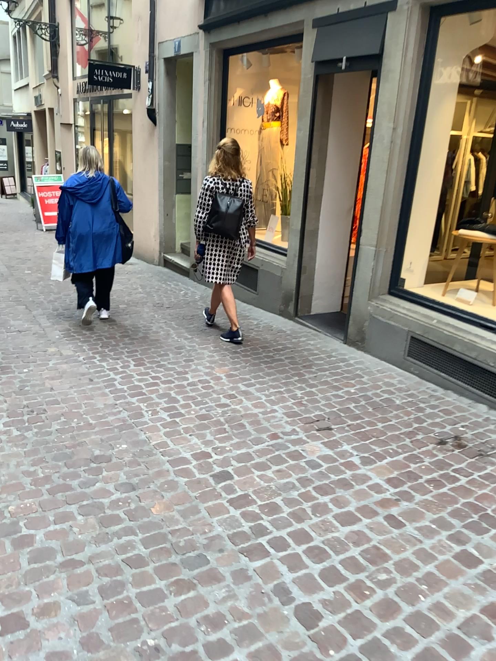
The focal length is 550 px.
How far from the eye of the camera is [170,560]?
2.05 metres

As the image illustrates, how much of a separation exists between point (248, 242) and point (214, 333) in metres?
0.84

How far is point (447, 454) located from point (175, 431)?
4.73 feet

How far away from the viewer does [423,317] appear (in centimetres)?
388

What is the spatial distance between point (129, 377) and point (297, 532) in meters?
1.95

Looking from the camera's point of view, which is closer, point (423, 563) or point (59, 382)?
point (423, 563)

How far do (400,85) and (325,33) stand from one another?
906 mm

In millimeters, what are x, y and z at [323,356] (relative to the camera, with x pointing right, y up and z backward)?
(590, -257, -4289)

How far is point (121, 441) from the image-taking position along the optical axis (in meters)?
2.92

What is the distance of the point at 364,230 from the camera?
4.22 m

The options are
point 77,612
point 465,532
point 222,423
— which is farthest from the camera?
point 222,423

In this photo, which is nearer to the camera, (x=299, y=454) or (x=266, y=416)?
(x=299, y=454)

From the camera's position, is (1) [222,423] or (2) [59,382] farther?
(2) [59,382]

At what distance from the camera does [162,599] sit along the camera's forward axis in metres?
1.86

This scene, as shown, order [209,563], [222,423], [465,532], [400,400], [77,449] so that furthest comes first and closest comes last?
1. [400,400]
2. [222,423]
3. [77,449]
4. [465,532]
5. [209,563]

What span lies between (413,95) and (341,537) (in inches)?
120

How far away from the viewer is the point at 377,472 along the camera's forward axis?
2.67 metres

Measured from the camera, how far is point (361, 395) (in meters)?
3.59

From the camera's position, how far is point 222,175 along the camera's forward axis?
14.2 ft

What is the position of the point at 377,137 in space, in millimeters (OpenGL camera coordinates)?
(946, 1355, -4012)

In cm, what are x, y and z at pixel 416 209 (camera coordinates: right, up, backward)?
(128, 87, -419)

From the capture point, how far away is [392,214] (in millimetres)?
4070

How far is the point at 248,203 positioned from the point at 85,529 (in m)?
2.91
